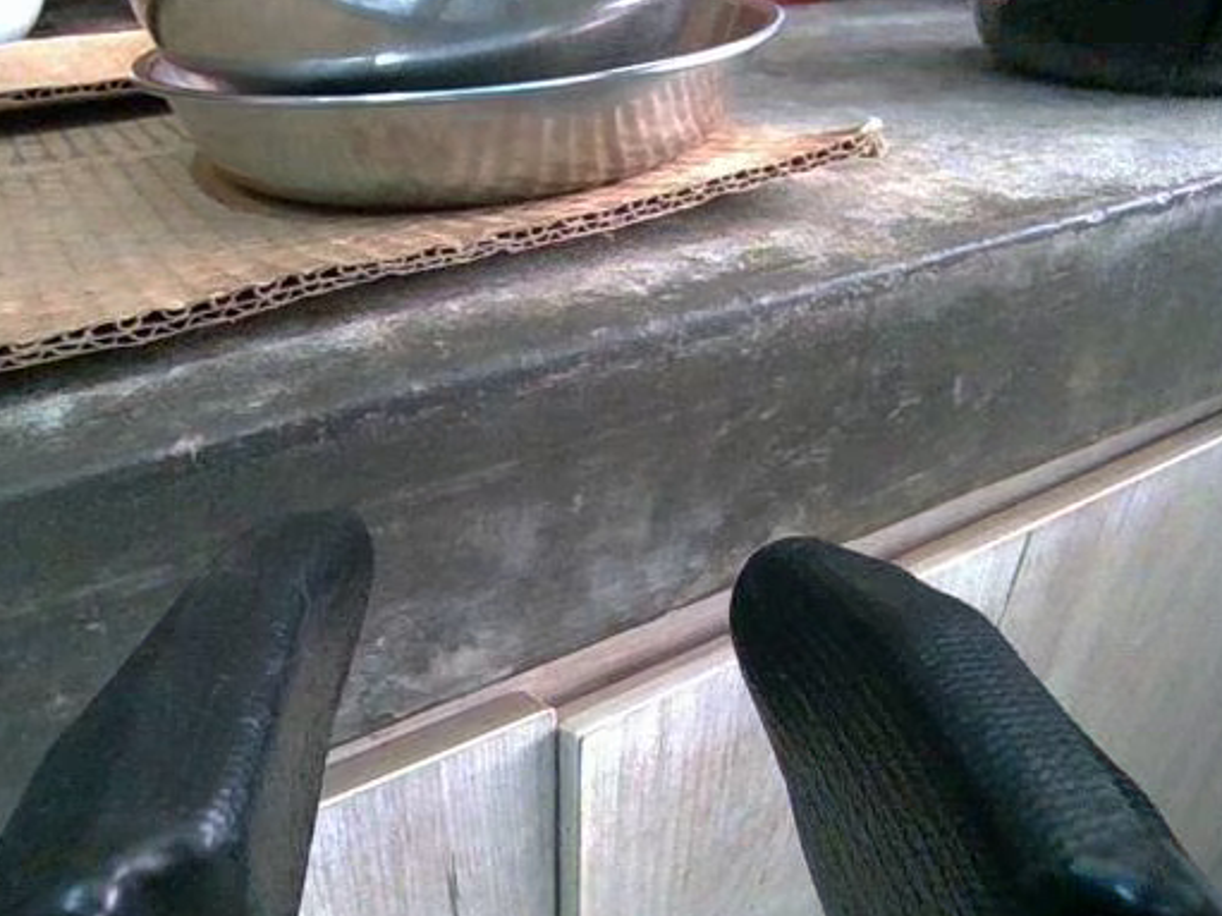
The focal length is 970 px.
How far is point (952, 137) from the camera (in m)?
0.283
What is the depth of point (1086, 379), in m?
0.250
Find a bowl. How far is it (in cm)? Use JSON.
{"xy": [532, 139], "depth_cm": 20.0}
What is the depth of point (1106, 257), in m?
0.230
